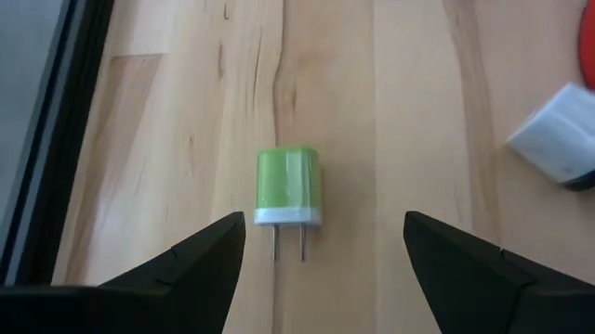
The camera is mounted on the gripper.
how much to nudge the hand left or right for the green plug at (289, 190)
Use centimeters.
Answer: Probably 1.5 cm left.
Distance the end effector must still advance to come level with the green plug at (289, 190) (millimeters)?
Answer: Estimated 21 mm.
